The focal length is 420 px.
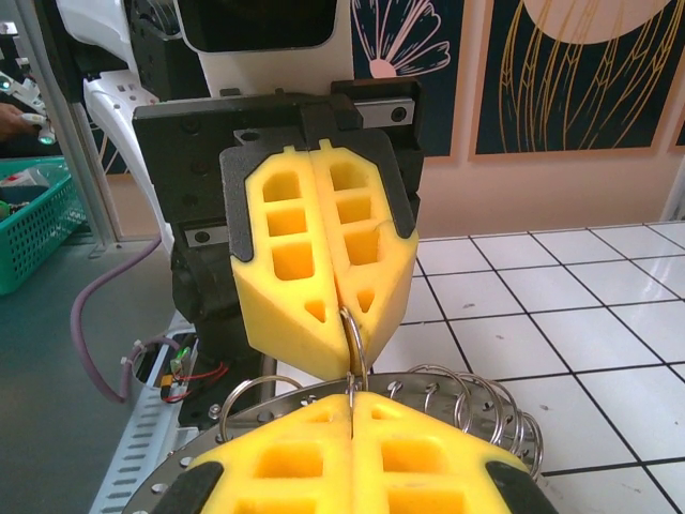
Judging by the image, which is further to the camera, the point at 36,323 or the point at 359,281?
the point at 36,323

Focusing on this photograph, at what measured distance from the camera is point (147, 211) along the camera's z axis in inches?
27.72

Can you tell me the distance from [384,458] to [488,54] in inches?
26.99

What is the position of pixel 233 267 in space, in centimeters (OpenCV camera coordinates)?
(-2.7, 0.1, 10.7)

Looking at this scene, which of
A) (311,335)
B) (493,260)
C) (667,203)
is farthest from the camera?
(667,203)

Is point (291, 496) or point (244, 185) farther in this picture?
point (244, 185)

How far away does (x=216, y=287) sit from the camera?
1.209 feet

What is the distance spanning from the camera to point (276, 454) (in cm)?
7.1

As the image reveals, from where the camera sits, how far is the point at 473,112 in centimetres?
66.6

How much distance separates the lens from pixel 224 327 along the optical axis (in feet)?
1.32

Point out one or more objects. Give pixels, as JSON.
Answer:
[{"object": "keyring", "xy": [476, 399]}]

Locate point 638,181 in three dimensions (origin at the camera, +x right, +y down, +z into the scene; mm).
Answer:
(527, -142, 745)

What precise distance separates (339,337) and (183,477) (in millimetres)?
48

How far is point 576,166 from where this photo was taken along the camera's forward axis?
0.72 metres

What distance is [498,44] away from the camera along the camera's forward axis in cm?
62.0

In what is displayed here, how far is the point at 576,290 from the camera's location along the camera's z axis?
21.49 inches

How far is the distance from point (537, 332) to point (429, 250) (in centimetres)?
21.9

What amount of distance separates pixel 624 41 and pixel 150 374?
2.613ft
